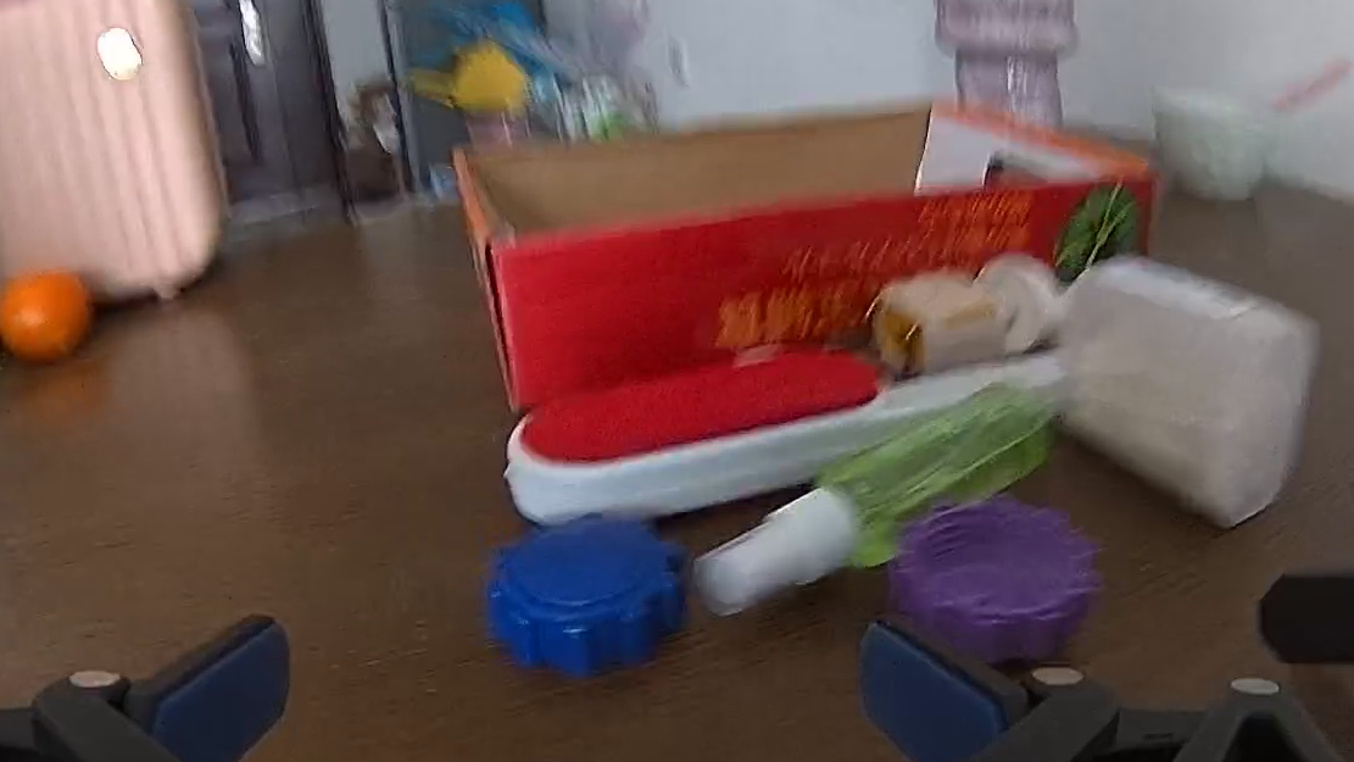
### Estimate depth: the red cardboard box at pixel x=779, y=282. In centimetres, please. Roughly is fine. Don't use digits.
thirty-six centimetres

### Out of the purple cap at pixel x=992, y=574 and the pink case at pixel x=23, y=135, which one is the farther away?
the pink case

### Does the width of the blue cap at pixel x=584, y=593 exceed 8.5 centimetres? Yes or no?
no

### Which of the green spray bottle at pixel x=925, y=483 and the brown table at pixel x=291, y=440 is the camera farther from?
the brown table

